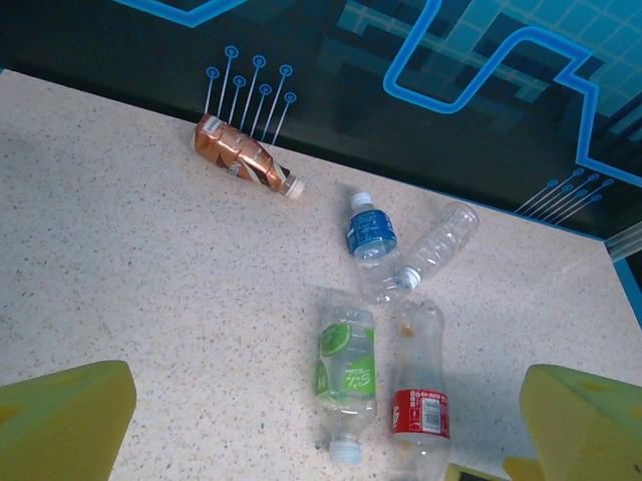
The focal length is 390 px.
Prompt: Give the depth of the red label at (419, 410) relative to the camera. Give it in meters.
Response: 0.415 m.

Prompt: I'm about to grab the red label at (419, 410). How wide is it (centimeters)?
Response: 4.3 cm.

